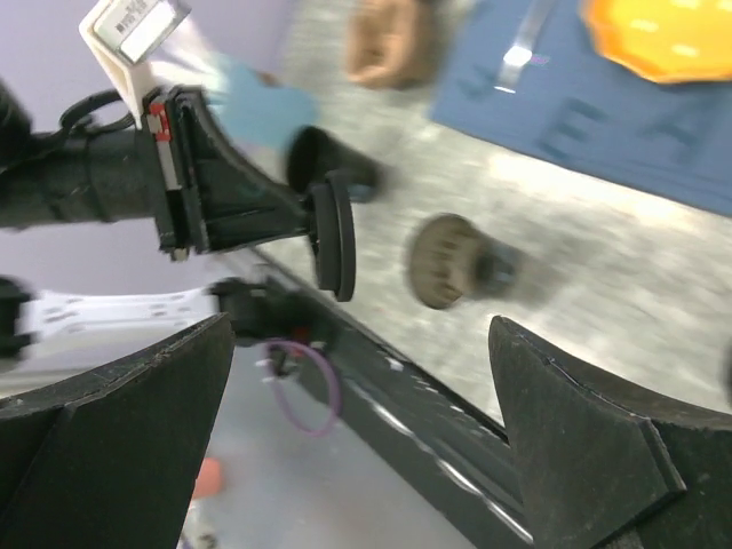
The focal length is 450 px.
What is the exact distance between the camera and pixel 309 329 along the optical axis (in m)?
0.677

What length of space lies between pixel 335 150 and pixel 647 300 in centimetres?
36.8

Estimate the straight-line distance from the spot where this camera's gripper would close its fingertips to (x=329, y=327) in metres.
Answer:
0.505

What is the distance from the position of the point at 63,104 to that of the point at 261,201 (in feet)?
1.786

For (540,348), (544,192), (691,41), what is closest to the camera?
(540,348)

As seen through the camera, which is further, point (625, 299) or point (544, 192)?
point (544, 192)

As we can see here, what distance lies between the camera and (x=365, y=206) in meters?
0.621

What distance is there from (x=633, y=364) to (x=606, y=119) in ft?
0.723

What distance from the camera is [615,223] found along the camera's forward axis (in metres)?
0.399

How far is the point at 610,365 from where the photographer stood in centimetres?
39.3

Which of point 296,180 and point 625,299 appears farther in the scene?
point 296,180

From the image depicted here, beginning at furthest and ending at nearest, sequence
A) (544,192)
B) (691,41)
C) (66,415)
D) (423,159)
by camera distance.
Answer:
(423,159) → (544,192) → (691,41) → (66,415)

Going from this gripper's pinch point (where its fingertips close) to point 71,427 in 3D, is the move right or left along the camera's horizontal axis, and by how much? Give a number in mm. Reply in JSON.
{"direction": "left", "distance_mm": 43}

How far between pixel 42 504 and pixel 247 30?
0.866m

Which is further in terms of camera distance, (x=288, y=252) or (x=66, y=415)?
(x=288, y=252)

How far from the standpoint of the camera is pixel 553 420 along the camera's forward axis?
0.314ft

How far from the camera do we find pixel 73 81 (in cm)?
64.4

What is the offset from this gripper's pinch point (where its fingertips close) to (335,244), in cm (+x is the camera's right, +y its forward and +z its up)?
(-1.8, 12.5, 3.5)

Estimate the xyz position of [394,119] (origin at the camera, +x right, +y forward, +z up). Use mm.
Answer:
(26, 597, 203)

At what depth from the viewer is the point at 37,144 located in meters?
0.253

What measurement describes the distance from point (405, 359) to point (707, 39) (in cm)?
42.0

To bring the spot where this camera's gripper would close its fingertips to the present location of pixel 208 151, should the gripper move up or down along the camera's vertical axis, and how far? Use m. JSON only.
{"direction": "up", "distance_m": 0.092}

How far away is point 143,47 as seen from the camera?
23.0 centimetres

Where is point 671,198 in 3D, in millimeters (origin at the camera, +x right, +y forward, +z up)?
(247, 369, 61)

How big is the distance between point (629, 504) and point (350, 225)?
8.72 inches

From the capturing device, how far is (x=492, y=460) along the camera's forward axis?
46.0 cm

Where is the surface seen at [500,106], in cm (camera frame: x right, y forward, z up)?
(13.6, 48.4, 17.8)
